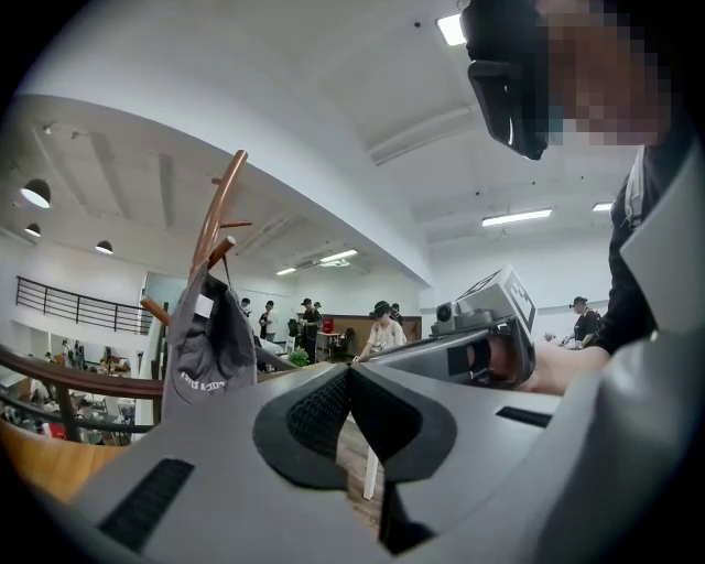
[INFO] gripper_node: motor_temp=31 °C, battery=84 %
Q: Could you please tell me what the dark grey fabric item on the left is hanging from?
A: A brown wooden rack with pegs
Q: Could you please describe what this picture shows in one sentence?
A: A fisheye view from a gripper shows a large white-walled room with overhead lights, a wooden rack with a grey item hanging on it, a person's arm holding a device close by, and several people in the background.
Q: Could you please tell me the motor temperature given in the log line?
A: 31 °C
Q: So how far is the slim brown wooden coat stand seen at x=216, y=209 from the spot at pixel x=292, y=155?
A: Best guess: 105.1 centimeters.
Q: Give the depth of the slim brown wooden coat stand seen at x=216, y=209 relative to the camera.
A: I'd say 25.4 centimeters.
Q: Range to the spot at pixel x=292, y=155?
A: Maybe 97.2 centimeters.
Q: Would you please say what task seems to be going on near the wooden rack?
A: Possibly hanging up or taking down the grey fabric item with hand-held grippers
Q: Give the depth of the spot at pixel x=206, y=285 relative to the camera.
A: 21.6 centimeters, roughly.
